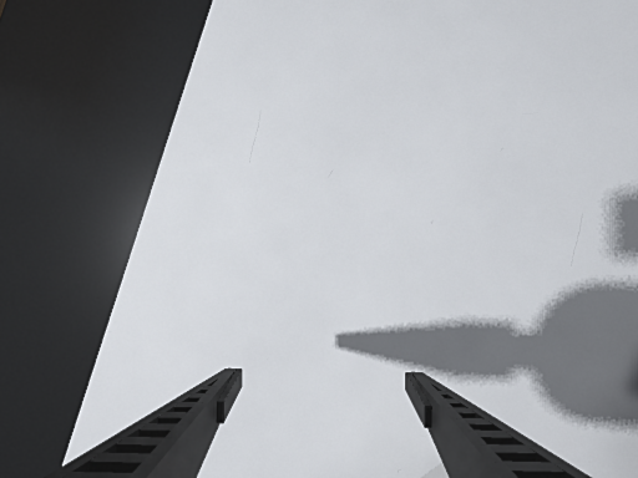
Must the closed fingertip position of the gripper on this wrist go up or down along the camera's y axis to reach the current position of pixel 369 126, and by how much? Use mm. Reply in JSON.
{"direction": "up", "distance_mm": 111}

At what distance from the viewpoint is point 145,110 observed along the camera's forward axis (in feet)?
3.696

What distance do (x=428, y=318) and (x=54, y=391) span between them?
123.7 cm

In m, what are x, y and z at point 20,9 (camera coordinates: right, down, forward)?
(-0.795, -0.613, 1.126)

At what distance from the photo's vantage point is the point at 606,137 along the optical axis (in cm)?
21.9

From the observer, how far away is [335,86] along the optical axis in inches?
8.62

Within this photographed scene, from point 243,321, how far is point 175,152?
9.5 cm

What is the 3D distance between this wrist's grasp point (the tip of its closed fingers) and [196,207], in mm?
113

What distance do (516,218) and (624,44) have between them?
0.351ft

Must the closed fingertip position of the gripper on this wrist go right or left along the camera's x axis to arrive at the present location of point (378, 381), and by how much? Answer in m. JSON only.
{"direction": "right", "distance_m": 0.029}

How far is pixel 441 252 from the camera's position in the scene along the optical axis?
219 mm

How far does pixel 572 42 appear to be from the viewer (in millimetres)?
220

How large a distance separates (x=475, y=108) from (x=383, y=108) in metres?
0.048

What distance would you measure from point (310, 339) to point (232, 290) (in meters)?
0.048

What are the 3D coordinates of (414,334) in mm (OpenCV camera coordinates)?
(49, 49, 219)

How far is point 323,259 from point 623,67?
185 millimetres

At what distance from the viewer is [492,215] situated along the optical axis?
0.719 ft

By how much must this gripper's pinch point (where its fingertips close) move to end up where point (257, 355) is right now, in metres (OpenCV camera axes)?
(-0.034, 0.008, 0.061)

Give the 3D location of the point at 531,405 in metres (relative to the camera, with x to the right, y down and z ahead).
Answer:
(0.110, 0.086, 0.219)

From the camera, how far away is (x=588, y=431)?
21.9 centimetres

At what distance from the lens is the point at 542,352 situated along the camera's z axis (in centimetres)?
21.9

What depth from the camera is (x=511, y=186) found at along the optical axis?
0.219m
